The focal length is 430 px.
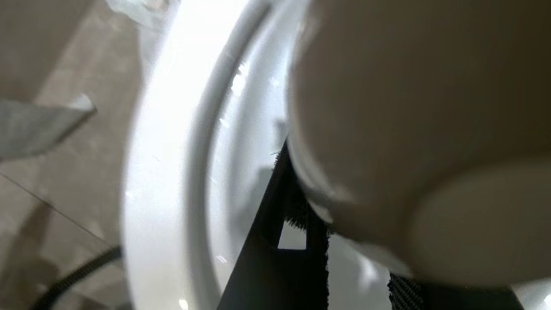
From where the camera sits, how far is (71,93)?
77.5 centimetres

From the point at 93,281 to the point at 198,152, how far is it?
1.936 feet

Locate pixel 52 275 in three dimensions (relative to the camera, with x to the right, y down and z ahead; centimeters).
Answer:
(-39.4, 21.3, 79.9)

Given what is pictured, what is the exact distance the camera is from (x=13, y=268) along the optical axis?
2.655 ft

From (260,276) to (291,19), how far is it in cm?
31.0

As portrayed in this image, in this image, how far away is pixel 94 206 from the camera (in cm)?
77.8

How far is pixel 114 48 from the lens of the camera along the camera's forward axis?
0.752 metres

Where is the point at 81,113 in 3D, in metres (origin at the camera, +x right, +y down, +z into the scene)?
(-0.320, -0.069, 0.737)

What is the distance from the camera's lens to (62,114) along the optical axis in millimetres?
674

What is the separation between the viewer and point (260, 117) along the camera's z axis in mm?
392

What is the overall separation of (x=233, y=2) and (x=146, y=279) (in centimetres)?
19.7

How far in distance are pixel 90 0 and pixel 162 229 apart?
58.2cm

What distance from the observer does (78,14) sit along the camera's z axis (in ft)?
2.413

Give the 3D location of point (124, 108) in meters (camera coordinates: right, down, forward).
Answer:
(-0.258, -0.081, 0.761)

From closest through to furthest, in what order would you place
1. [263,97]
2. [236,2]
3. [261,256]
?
[261,256] < [236,2] < [263,97]

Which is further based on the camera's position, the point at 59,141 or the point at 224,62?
the point at 59,141

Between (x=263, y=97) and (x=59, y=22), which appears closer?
(x=263, y=97)

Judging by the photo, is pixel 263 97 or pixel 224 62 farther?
pixel 263 97

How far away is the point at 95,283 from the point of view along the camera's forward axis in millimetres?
789

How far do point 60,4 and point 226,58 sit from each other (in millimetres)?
521

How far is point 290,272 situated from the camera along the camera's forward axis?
0.084 meters

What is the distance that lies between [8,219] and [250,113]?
0.638 m

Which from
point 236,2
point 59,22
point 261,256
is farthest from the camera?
point 59,22
